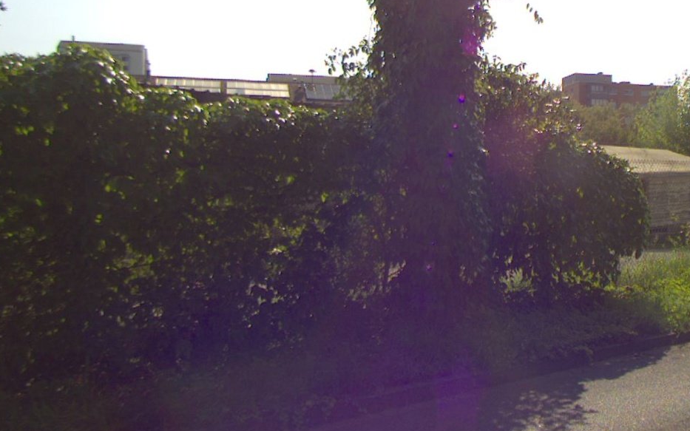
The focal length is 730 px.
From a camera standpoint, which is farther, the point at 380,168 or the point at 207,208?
the point at 380,168

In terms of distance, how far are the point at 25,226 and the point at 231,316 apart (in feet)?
5.35

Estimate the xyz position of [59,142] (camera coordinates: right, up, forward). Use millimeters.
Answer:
(-1909, 481, 5242)

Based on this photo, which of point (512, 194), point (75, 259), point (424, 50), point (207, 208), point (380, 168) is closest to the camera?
point (75, 259)

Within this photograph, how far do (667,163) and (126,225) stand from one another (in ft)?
65.4

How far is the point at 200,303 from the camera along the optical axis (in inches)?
239

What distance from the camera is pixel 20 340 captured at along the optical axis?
17.3 feet

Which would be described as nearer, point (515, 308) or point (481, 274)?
point (481, 274)

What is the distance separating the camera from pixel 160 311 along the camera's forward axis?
5688mm

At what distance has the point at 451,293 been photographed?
6623 millimetres

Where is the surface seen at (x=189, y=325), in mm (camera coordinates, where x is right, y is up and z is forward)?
(-1154, -804, 5759)

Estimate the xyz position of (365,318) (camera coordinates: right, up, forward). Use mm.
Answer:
(207, -922, 6817)

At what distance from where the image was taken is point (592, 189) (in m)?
8.68

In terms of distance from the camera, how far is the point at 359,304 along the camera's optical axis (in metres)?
6.98

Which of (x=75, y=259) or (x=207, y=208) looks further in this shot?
(x=207, y=208)

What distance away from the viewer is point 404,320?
6754 mm

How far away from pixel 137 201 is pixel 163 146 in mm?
461

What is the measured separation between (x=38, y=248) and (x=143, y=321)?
0.91 metres

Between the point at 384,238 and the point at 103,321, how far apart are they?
3.01 meters

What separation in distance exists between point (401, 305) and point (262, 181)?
1.75m

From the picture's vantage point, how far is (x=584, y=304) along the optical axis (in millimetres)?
8504

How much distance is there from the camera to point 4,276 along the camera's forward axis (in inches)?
203

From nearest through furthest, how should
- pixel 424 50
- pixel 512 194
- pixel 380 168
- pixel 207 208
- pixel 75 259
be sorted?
1. pixel 75 259
2. pixel 207 208
3. pixel 424 50
4. pixel 380 168
5. pixel 512 194
